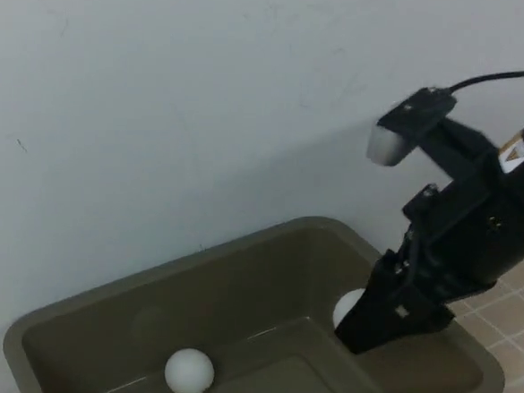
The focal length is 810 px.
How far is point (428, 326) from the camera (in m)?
0.487
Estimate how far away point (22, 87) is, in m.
0.512
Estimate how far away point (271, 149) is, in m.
0.630
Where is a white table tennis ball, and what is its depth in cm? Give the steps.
Location: (187, 367)
Edges: (165, 373), (213, 373)
Span in pixels = 213 - 165 = 48 px
Real span ≈ 4.0 cm
Depth = focal length · real span / span in pixels = 810 · 4.0 / 48 = 67.5 cm
